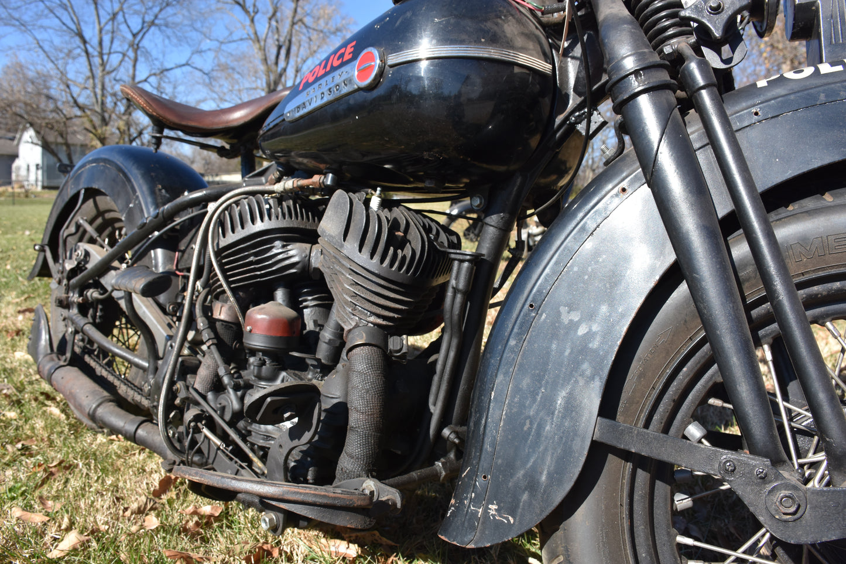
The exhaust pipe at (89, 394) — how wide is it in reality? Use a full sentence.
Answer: The exhaust pipe at (89, 394) is roughly 0.09 m across.
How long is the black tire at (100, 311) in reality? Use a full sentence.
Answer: The length of the black tire at (100, 311) is about 0.54 m.
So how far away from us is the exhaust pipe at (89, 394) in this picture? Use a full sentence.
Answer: The exhaust pipe at (89, 394) has a depth from the camera of 1.81 m.
